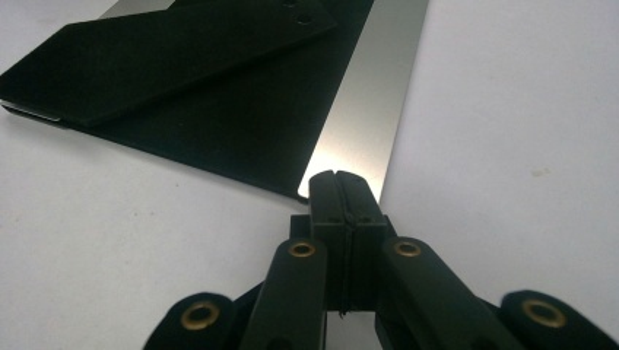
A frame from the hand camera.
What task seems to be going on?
The gripper seems to be grasping or handling a flat black and silver object on a white surface.

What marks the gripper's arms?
The gripper's arms have brass-coloured rings at their joints.

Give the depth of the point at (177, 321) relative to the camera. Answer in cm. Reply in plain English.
The point at (177, 321) sits about 5.4 cm away.

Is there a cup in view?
No, there is no cup in view.

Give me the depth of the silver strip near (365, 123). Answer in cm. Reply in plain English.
It's roughly 13.4 cm from the lens.

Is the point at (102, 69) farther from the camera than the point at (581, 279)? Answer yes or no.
Yes

